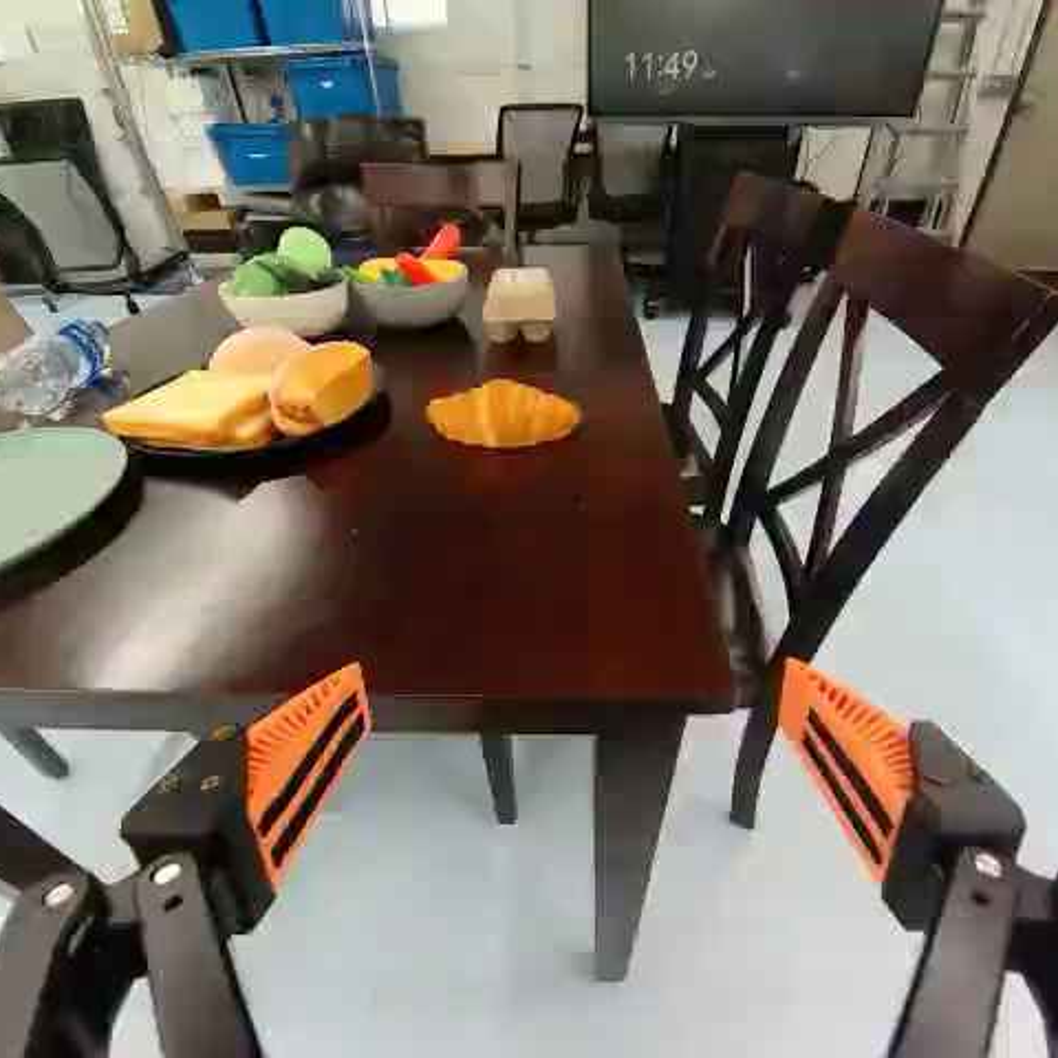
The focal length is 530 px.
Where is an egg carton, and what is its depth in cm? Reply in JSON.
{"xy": [521, 303], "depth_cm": 68.7}
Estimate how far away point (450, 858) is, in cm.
85.1
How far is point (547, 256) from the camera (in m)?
1.144
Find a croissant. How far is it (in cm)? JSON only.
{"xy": [505, 417], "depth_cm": 48.2}
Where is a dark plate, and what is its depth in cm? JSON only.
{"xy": [325, 433], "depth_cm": 50.7}
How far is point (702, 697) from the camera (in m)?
0.286
